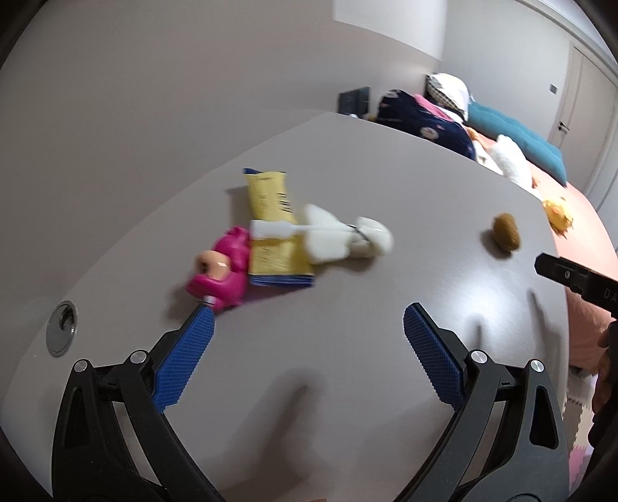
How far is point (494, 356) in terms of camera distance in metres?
0.134

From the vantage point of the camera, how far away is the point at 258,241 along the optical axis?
17.8 centimetres

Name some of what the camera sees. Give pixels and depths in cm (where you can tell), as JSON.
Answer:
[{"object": "brown plush", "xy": [506, 231], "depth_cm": 19.6}, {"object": "grey table", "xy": [386, 173], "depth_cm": 29.4}, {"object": "round cable grommet", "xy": [62, 328]}, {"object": "yellow snack wrapper", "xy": [277, 258], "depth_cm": 17.4}, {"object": "small white plush", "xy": [340, 235], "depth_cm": 18.3}]

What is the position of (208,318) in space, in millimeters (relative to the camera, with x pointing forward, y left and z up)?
(104, 49, -35)

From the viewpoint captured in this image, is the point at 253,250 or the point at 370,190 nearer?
the point at 253,250

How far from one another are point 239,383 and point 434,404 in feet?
0.429

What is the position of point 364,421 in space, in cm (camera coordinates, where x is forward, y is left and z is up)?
(11.5, -3.3, -10.8)

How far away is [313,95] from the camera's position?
15.63 inches

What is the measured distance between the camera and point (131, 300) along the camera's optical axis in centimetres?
16.2

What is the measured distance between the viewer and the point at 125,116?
155mm

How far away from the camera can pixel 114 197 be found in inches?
7.30

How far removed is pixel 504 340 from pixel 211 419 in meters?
0.233

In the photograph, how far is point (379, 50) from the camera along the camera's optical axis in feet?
1.686

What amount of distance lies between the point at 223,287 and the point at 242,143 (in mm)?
254

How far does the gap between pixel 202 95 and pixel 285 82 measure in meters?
0.158

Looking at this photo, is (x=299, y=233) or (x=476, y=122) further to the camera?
(x=476, y=122)

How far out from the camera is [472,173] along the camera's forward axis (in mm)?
322

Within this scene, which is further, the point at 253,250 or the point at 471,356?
the point at 253,250
